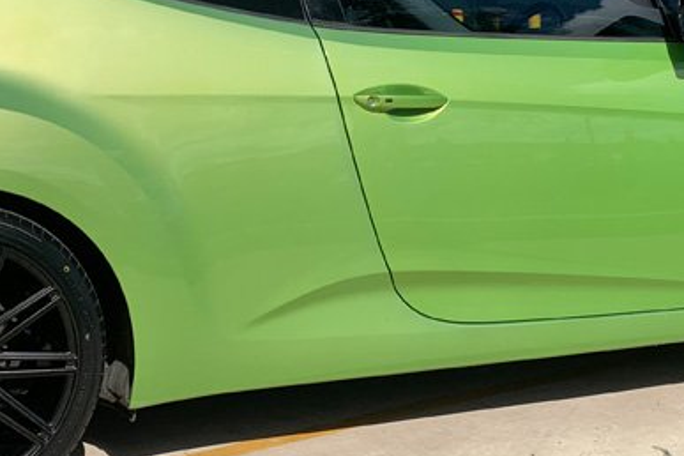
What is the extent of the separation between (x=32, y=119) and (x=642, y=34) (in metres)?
1.80

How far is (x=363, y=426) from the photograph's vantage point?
12.6 feet

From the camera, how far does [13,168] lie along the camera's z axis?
117 inches

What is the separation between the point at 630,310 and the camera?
3.83 m

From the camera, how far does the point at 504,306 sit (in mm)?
3616

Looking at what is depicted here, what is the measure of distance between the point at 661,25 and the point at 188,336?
66.0 inches

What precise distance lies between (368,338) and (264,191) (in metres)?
0.48

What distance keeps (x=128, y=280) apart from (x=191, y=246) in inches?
6.7

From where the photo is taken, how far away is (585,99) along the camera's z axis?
368 centimetres

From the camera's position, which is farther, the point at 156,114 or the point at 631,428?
the point at 631,428

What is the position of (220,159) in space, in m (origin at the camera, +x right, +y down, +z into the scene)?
(-0.29, -0.16, 3.21)

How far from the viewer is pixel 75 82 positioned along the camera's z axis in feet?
10.1

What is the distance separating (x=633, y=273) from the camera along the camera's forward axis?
379cm

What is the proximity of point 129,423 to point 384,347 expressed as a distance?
858 mm

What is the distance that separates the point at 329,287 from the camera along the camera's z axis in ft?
11.1

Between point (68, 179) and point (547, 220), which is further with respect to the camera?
point (547, 220)

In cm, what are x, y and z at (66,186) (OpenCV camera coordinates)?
(-62, -9, 305)

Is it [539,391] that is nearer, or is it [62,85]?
[62,85]

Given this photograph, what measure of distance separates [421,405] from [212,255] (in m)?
1.09

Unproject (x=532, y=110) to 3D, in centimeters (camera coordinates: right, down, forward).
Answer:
(50, -31, 359)

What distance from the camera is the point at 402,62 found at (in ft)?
11.3
